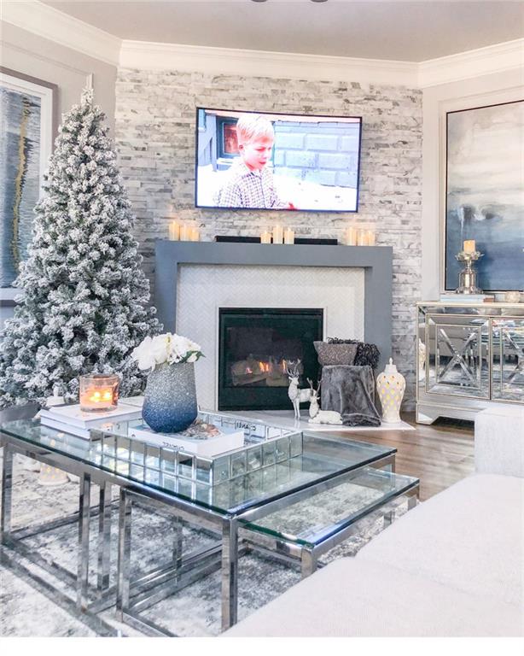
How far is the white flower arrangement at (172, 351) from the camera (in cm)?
163.9
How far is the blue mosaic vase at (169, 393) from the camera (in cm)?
162.2
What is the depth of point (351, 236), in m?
4.25
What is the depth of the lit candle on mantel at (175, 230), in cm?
405.1
